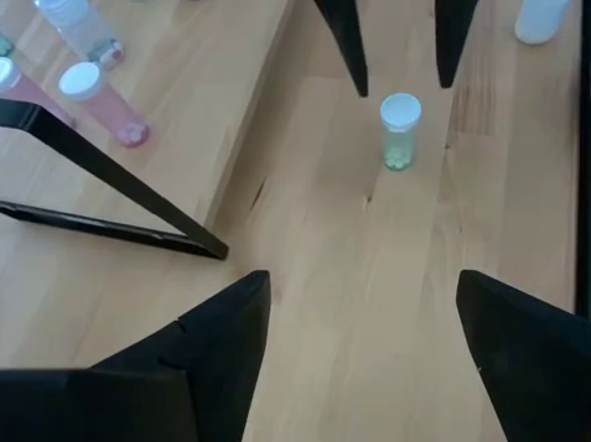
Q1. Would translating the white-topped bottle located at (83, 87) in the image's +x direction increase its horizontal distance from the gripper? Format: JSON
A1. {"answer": false}

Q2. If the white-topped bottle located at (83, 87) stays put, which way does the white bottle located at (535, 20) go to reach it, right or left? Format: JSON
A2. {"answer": "left"}

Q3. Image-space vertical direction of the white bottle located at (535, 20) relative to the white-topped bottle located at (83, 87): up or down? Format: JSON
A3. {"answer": "up"}

